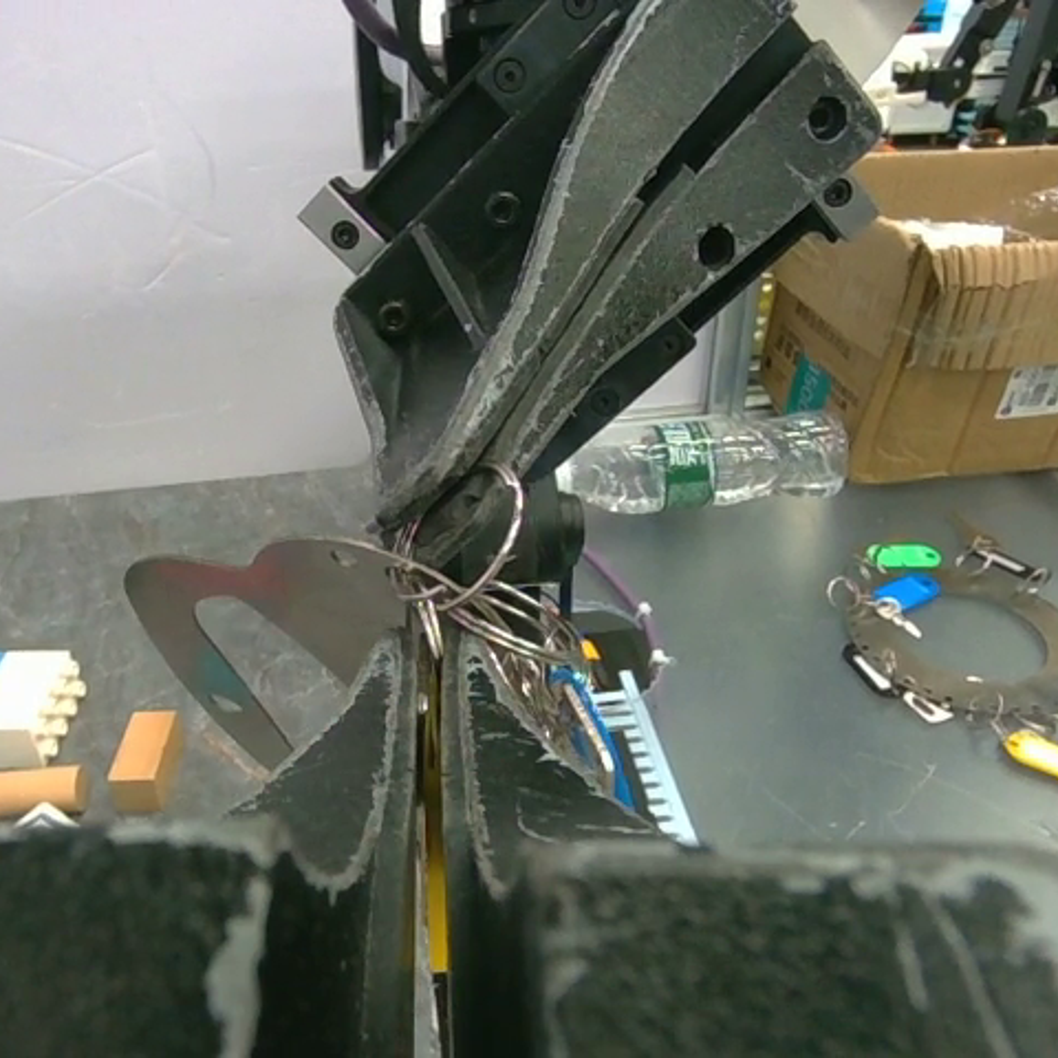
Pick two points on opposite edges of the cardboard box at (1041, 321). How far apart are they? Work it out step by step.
Actual span ≈ 25.2 cm
Opposite edges: (1034, 148), (1047, 465)
Span in the image = sqrt((1047 - 1034)^2 + (465 - 148)^2) = 317 px
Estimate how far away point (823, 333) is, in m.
0.721
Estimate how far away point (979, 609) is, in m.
0.596
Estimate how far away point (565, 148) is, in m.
0.157
